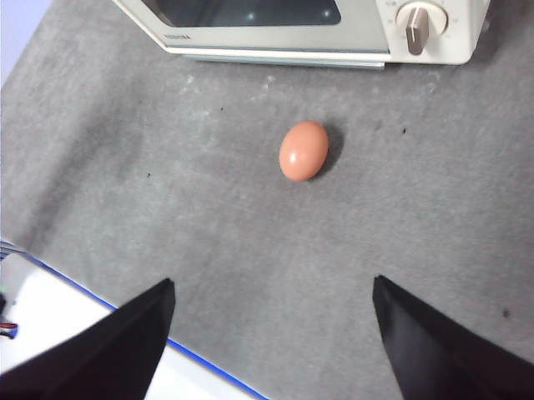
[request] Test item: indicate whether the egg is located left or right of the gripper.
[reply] Right
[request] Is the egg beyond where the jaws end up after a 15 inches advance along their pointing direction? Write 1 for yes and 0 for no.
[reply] 0
